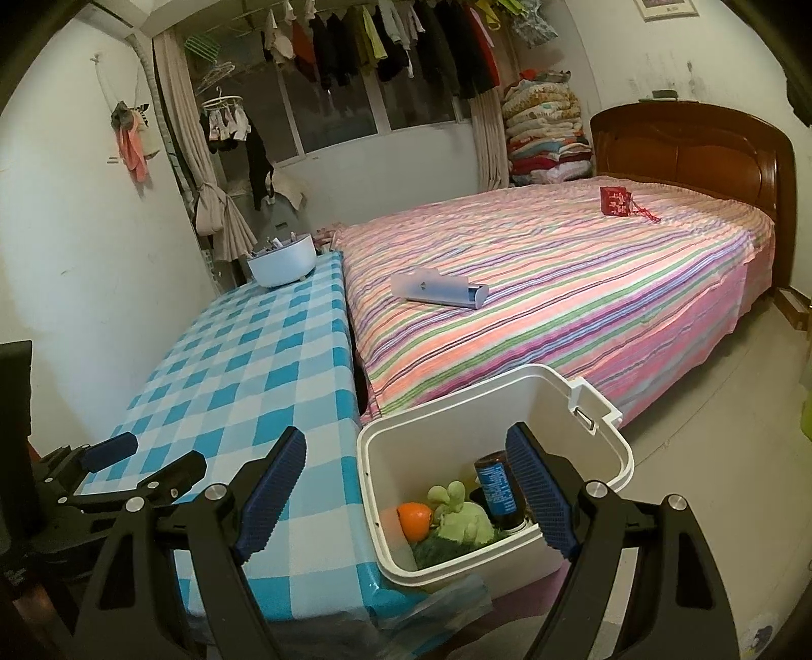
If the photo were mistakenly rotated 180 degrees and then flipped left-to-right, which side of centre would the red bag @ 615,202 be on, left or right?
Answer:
right
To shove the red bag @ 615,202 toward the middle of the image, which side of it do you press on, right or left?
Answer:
right
